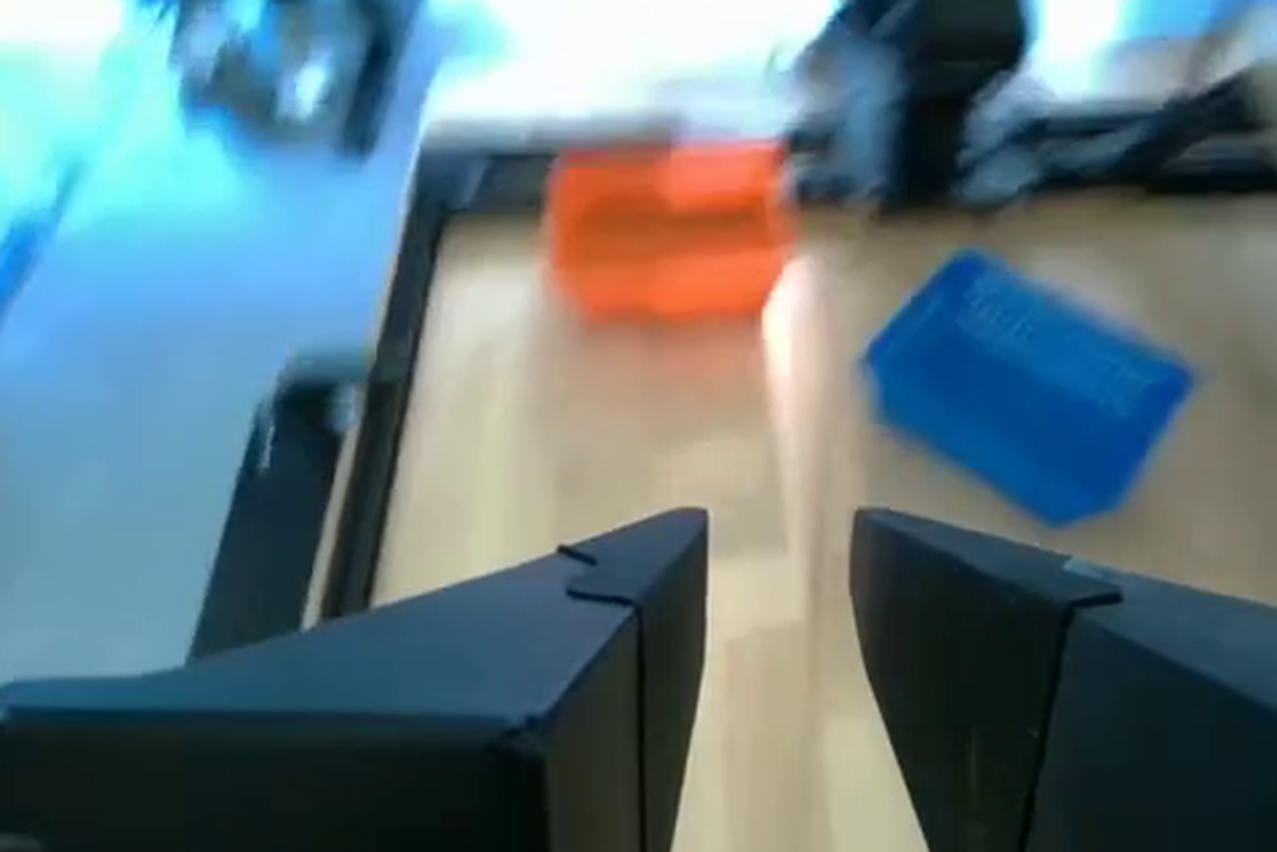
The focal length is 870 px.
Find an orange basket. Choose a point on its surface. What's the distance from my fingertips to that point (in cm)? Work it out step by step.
Where the fingertips would meet: at (785, 557), depth ≈ 11.0 cm
Orange basket: at (663, 228), depth ≈ 63.8 cm
Forward = object depth - fingertip depth = 63.8 - 11.0 = 52.8 cm
Right of the fingertips ≈ -4.0 cm
Down from the fingertips ≈ -15.0 cm
Straight-line distance = √(forward² + right² + down²) = √(52.8² + (-4.0)² + (-15.0)²) = 55.0 cm
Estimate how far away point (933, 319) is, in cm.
55.9
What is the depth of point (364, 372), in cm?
55.9
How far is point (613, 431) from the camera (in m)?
0.56
